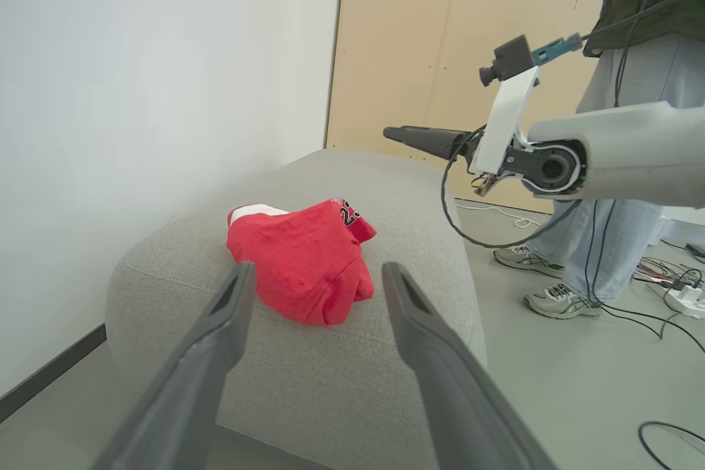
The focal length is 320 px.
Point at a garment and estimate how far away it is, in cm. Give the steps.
Pixel: (299, 260)
Opposite edges: (299, 211), (307, 325)
Apparent size = √((307 − 299)² + (325 − 211)²) = 114 px
True size ≈ 13.6 cm
Distance = focal length × true size / apparent size = 320 × 13.6 / 114 = 38.2 cm
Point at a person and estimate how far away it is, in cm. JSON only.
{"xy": [598, 248], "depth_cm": 94.4}
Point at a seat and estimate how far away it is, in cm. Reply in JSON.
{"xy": [313, 391], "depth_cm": 38.1}
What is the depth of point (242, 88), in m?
1.022
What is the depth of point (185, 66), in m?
0.778
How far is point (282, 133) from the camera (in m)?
1.379
